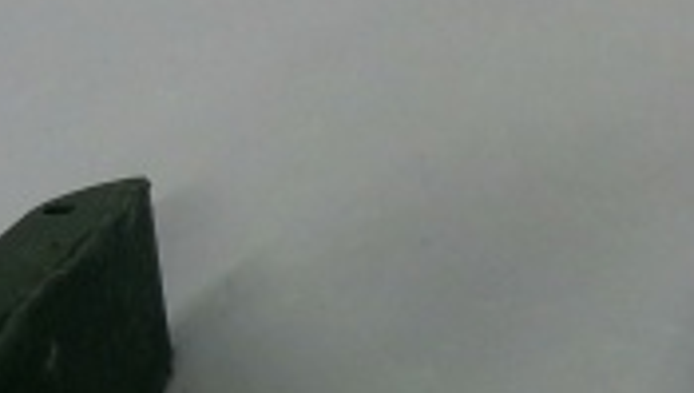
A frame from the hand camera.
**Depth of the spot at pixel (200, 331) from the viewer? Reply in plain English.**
The depth is 10.7 cm.

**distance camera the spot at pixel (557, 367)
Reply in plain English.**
Maybe 10.1 cm.

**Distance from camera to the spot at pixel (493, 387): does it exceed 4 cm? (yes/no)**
yes

